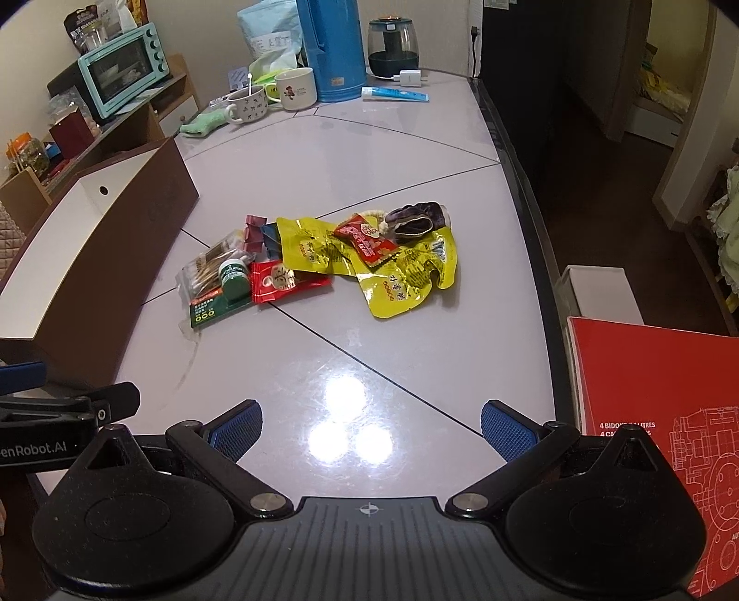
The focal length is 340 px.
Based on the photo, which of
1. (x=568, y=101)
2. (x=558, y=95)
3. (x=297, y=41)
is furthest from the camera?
(x=568, y=101)

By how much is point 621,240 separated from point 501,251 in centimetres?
152.5

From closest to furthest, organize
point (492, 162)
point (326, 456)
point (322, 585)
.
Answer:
point (322, 585), point (326, 456), point (492, 162)

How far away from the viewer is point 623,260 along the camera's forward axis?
1282 mm

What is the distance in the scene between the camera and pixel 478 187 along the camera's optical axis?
43.0 cm

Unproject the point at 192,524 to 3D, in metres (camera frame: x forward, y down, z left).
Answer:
(0.045, 0.035, 0.030)

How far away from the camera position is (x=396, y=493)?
0.239 metres

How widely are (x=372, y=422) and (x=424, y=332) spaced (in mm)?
96

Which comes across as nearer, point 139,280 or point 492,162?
point 139,280

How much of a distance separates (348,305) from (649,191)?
7.839ft

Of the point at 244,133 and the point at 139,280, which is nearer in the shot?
the point at 139,280

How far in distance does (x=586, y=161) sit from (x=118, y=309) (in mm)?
2450

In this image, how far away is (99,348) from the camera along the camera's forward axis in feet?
0.941

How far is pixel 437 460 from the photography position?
0.250m

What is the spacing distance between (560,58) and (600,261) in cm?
92.9

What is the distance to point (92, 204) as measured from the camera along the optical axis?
18.08 inches

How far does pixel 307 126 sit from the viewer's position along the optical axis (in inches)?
22.77

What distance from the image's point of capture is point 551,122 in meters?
0.865

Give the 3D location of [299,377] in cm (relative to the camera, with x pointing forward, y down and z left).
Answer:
(30.0, 5.1, 6.2)

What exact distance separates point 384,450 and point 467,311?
0.153 metres

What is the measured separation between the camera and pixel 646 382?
1.101ft

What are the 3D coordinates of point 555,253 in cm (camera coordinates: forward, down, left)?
(132.0, -28.9, -81.2)

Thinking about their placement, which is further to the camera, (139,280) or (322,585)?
(139,280)
